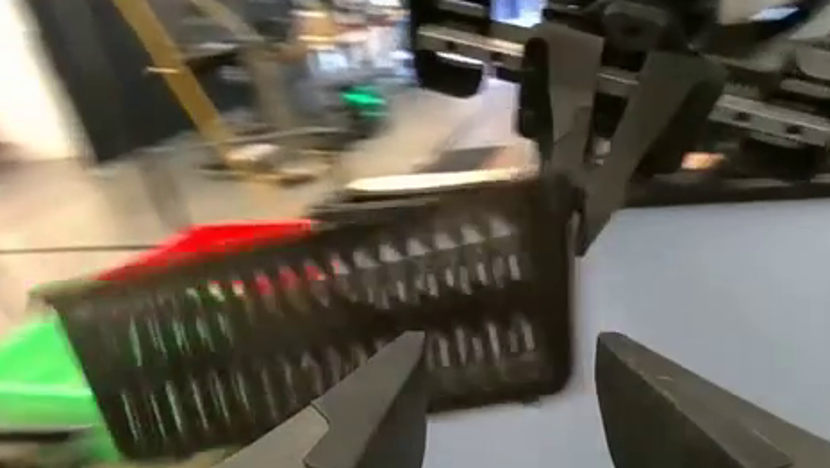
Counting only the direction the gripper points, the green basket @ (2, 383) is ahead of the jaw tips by 23.0 cm.
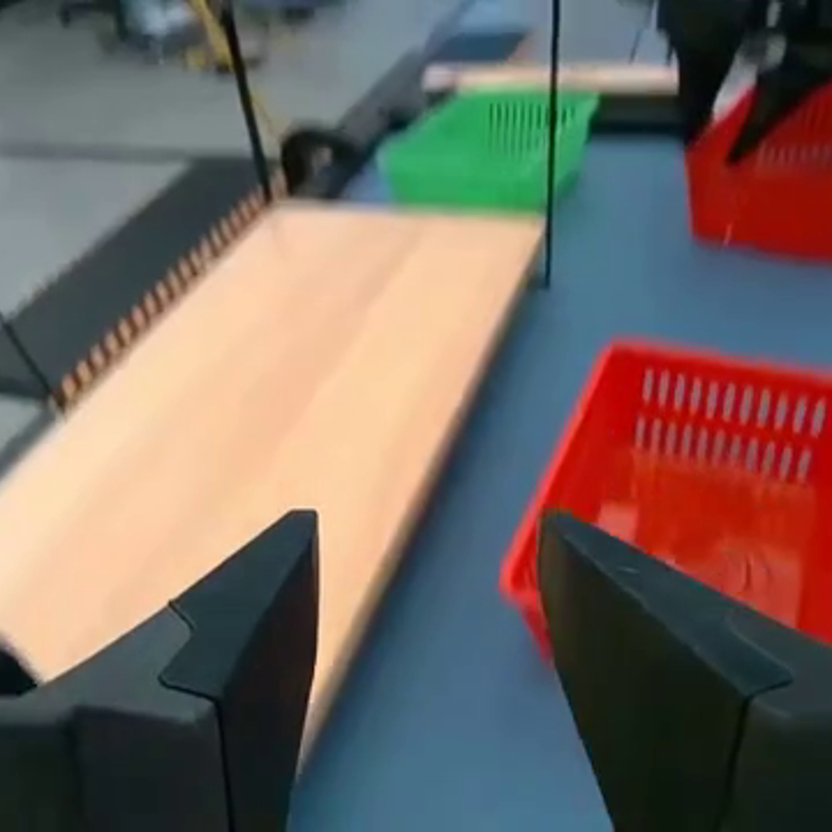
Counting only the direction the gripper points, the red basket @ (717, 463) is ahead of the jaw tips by 23.3 cm.
